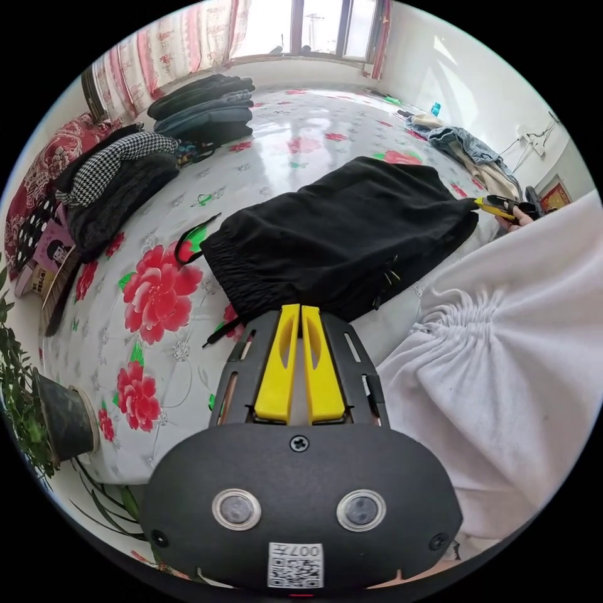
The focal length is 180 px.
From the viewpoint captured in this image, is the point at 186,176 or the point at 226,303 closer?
the point at 226,303

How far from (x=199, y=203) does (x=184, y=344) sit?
35.7 cm

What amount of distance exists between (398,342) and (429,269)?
0.179 metres

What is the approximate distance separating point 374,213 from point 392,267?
0.463 feet

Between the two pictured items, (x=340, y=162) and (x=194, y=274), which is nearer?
(x=194, y=274)

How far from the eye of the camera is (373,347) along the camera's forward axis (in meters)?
0.270

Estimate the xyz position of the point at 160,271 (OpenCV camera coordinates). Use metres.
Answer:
(-0.316, -0.075, 0.308)

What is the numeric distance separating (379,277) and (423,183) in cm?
42.5

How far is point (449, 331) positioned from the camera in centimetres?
15.6

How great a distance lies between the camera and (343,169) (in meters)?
0.381

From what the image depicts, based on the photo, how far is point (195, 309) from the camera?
11.38 inches

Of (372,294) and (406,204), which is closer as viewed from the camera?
(372,294)

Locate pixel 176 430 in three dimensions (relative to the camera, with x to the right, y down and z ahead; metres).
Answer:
(-0.229, 0.223, 0.216)

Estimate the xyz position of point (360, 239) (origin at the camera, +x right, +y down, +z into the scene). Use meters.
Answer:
(0.108, -0.127, 0.315)

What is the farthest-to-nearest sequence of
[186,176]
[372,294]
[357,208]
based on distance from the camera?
[186,176] > [357,208] > [372,294]

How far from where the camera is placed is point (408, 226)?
1.093 ft

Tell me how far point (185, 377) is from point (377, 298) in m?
0.359

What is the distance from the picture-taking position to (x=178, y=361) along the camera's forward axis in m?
0.260

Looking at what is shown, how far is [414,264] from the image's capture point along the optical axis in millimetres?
307

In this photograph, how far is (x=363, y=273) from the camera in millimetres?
276

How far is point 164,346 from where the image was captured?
266 millimetres

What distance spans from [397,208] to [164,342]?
0.581 meters

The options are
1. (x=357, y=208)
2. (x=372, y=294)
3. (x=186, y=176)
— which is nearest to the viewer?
(x=372, y=294)
